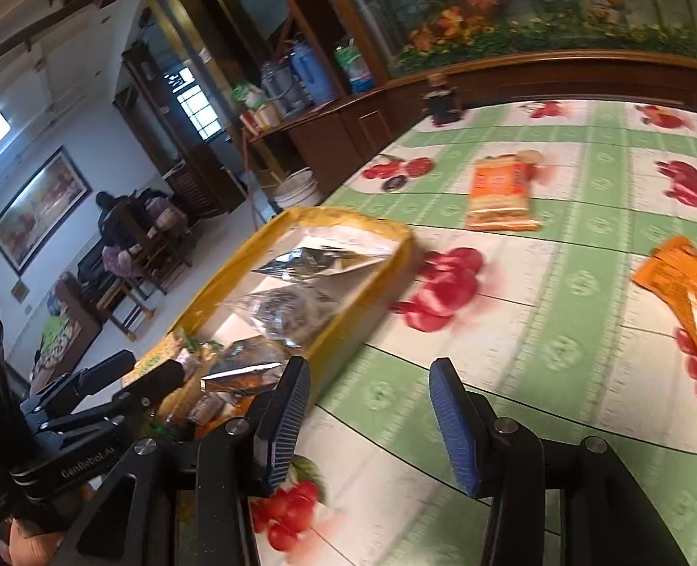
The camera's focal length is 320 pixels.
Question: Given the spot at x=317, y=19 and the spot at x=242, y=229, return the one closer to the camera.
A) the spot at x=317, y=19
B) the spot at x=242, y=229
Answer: A) the spot at x=317, y=19

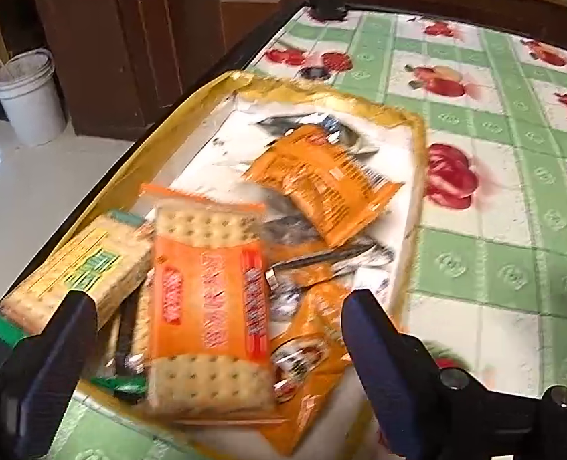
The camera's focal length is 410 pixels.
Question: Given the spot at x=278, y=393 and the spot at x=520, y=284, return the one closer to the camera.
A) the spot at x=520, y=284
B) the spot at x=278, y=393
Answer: B) the spot at x=278, y=393

